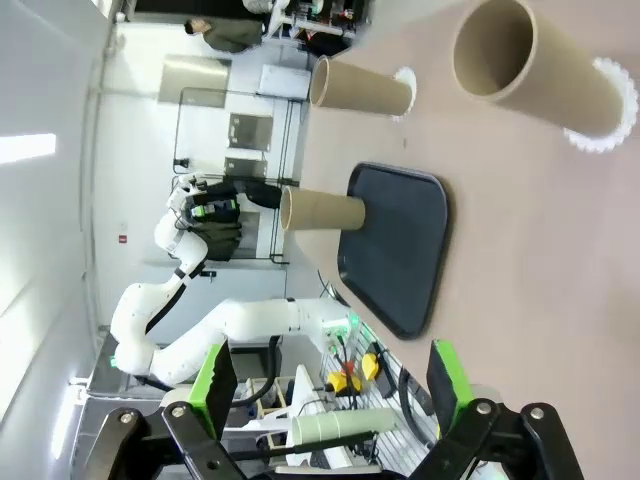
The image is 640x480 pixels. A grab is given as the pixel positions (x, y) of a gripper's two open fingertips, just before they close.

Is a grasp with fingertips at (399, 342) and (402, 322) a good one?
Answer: Yes

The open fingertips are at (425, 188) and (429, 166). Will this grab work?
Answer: Yes

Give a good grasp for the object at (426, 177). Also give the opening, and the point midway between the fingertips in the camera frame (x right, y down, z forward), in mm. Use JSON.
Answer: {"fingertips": [[430, 260], [450, 270]], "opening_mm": 47, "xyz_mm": [166, 16, 494]}

